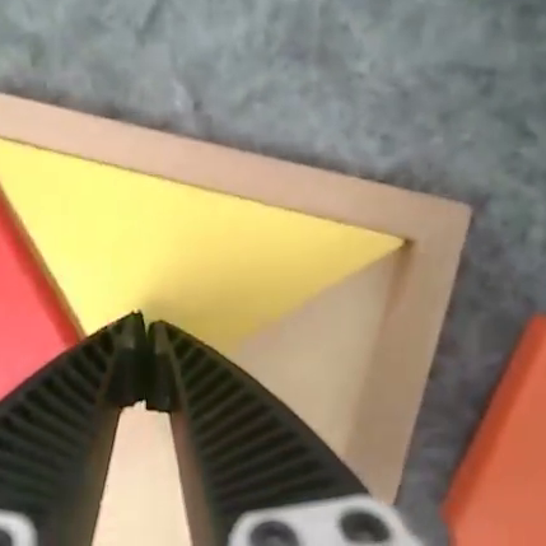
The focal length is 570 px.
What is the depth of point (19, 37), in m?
0.136
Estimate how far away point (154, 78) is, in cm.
13.3
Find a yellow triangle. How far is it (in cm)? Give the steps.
Pixel: (219, 265)
Edges: (157, 318), (190, 186)
Span in the image = √((190 − 157)² + (318 − 186)²) = 136 px
Real span ≈ 3.0 cm
Depth = focal length × real span / span in the image = 570 × 3.0 / 136 = 12.6 cm
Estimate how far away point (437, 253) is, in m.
0.121
